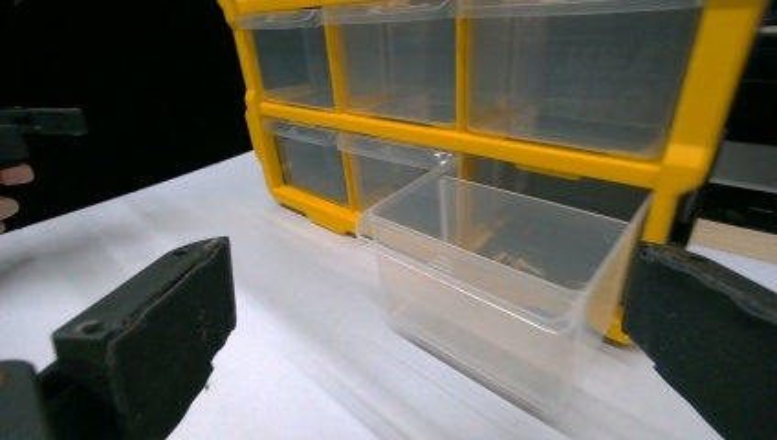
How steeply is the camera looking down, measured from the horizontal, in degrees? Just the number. 29
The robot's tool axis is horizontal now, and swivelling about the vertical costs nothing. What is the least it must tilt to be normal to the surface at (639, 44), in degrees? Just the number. 0
